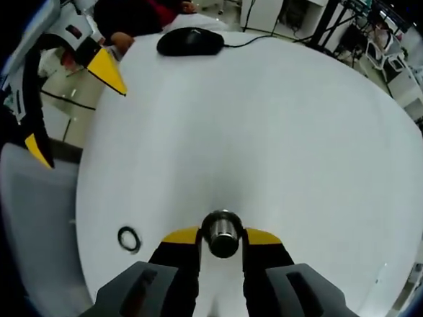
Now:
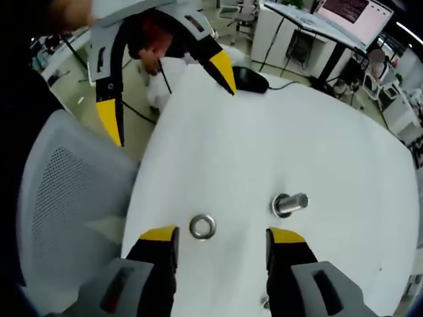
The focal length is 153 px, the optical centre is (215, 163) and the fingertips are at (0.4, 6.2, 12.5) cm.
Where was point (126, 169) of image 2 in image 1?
[67, 175]
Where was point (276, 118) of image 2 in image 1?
[229, 83]
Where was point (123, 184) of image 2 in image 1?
[69, 188]
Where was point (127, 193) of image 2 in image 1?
[73, 197]
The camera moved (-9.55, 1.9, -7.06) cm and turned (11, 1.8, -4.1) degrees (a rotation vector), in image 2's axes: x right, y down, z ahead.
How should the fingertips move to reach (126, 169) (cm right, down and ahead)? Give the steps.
Same point in image 1: (67, 175)
Lens distortion: too large to triangulate
Depth: about 21.3 cm
Right of the camera: about -14.2 cm
Down from the camera: about 1.0 cm
Offset = (right, down, depth) - fingertips = (-14.2, 1.0, 21.3) - (0.4, 6.2, 12.5) = (-14.6, -5.2, 8.8) cm
Between the fingers? no
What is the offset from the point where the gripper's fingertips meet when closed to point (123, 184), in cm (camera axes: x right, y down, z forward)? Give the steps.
Same point in image 1: (69, 188)
Lens distortion: too large to triangulate
Depth: about 20.9 cm
Right of the camera: about -14.6 cm
Down from the camera: about 3.4 cm
Offset = (right, down, depth) - fingertips = (-14.6, 3.4, 20.9) - (0.4, 6.2, 12.5) = (-15.0, -2.8, 8.4) cm
Between the fingers? no
